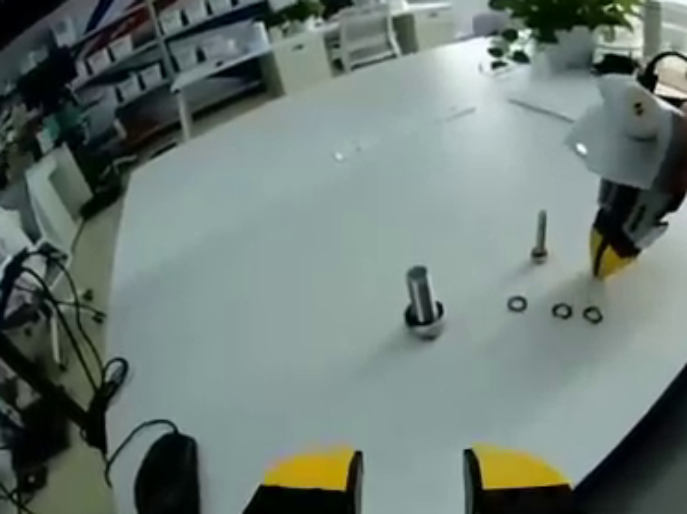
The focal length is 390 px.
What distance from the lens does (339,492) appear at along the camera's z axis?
7.9cm

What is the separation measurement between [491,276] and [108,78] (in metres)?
6.048

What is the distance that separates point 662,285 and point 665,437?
0.166 meters

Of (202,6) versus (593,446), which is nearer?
(593,446)

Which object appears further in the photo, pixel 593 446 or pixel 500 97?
pixel 500 97

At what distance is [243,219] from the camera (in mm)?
603

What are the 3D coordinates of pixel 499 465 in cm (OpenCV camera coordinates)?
(3.9, 5.4, 8.5)

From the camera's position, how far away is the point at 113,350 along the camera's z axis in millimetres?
453

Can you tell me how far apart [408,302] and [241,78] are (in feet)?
17.044

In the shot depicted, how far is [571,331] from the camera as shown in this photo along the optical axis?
0.297 meters

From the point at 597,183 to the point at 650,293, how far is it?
207 mm

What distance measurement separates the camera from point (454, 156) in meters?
0.582

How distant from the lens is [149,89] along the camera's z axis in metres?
4.689

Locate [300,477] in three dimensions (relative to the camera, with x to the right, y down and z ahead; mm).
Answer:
(-12, 54, 86)

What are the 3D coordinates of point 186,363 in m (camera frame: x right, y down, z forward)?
(-0.178, 0.114, 0.400)

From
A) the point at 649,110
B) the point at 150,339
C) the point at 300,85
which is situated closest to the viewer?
the point at 649,110

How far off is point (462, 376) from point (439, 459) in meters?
0.075

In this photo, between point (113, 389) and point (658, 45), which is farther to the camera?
point (658, 45)

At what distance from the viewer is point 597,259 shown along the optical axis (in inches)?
12.45

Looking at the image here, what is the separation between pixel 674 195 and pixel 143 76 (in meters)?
5.942

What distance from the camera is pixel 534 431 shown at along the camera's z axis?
0.244 m

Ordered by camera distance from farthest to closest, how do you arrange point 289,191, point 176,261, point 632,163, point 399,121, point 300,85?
point 300,85 → point 399,121 → point 289,191 → point 176,261 → point 632,163

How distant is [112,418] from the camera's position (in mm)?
364
